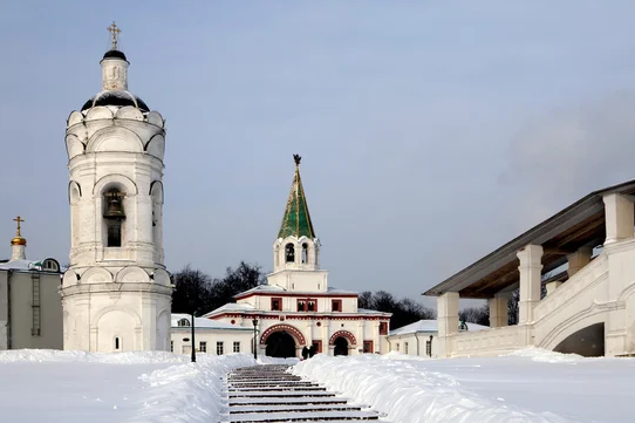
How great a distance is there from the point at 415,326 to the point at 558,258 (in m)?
47.7

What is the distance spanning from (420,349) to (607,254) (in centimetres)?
5313

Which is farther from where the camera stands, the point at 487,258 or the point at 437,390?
the point at 487,258

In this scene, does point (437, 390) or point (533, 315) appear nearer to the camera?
point (437, 390)

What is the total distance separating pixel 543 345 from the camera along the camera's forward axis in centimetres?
2585

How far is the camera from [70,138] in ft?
132

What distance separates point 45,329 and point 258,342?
1047 inches

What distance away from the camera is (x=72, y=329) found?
39.9 metres

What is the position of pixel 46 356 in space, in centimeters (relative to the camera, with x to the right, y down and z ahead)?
(-1080, 578, 3345)

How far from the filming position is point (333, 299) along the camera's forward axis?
242 ft

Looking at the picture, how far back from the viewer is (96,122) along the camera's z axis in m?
39.3

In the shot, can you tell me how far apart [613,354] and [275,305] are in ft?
168

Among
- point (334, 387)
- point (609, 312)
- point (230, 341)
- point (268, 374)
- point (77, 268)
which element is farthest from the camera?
point (230, 341)

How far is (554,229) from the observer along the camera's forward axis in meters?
26.0

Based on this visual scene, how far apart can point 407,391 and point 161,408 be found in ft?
9.77

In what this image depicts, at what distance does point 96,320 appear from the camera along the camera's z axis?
3911 cm

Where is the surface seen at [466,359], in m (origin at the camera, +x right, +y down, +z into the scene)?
(4.24, 4.19, 23.90)

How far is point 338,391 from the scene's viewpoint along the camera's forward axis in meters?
12.9

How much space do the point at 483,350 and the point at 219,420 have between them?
69.5ft

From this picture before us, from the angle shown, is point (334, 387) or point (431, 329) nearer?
point (334, 387)

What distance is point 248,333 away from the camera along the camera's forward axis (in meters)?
71.2

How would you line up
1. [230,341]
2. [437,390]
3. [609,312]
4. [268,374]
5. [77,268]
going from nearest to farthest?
1. [437,390]
2. [268,374]
3. [609,312]
4. [77,268]
5. [230,341]

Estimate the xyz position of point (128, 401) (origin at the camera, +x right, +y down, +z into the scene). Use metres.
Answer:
(-2.68, 2.69, 11.90)
